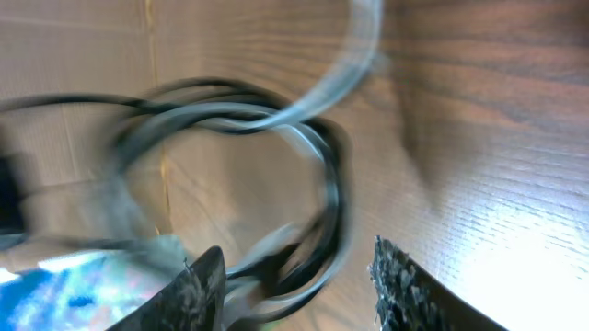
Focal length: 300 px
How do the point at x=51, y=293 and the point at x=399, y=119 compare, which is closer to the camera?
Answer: point at x=399, y=119
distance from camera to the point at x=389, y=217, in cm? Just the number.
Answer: 21.0
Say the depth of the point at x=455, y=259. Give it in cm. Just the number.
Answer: 17.4
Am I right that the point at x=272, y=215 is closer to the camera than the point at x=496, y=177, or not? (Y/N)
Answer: N
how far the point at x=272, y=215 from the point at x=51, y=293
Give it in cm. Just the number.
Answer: 84.3
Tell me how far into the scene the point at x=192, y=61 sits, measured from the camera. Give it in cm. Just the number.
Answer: 52.0
